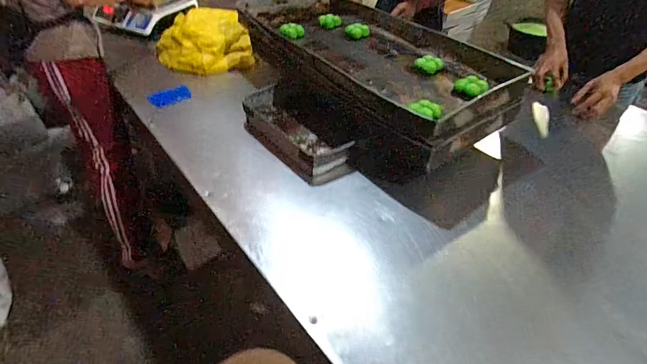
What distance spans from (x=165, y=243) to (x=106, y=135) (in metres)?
0.493

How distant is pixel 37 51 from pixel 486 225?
4.893 ft

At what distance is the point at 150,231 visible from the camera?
1601 millimetres

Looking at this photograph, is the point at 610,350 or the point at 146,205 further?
the point at 146,205

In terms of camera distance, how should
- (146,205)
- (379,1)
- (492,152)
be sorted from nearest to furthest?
(492,152)
(146,205)
(379,1)

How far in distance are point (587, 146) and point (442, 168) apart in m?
0.538

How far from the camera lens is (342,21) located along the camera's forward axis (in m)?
1.400

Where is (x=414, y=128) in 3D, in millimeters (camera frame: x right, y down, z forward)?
(204, -121, 847)

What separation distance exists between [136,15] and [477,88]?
4.913 ft

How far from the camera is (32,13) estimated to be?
1.230 metres

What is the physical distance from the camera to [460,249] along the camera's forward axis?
77.8cm

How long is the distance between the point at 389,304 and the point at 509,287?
0.234 m

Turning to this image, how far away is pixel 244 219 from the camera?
828 mm

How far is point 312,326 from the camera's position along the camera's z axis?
0.662 m

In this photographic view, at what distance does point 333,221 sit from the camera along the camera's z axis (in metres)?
0.851

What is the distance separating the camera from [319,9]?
1.442 metres

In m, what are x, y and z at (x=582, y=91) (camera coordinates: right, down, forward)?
(0.815, -0.285, 1.185)

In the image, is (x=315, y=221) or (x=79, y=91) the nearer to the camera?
(x=315, y=221)

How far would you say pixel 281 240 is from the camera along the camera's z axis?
2.623 ft

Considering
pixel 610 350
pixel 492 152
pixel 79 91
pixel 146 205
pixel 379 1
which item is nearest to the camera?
pixel 610 350

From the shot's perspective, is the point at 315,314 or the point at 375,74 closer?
the point at 315,314

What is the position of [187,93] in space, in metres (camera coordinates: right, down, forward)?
(-0.471, -0.307, 1.306)

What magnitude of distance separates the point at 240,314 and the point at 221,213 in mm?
804
